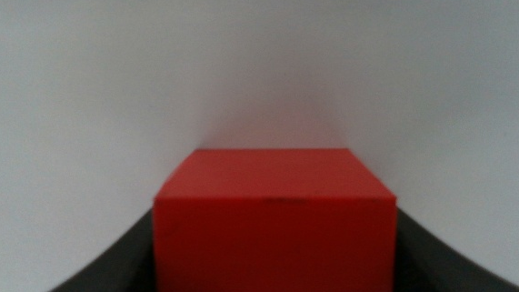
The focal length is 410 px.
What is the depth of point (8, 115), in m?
0.129
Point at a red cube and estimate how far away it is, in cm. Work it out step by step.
Position in the image: (275, 217)
Edges: (154, 222), (395, 222)
Apparent size = 395 - 154 = 241 px
Actual size ≈ 5.3 cm
Depth = focal length × actual size / apparent size = 410 × 5.3 / 241 = 9.0 cm
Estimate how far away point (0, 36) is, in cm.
12.6
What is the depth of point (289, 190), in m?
0.093
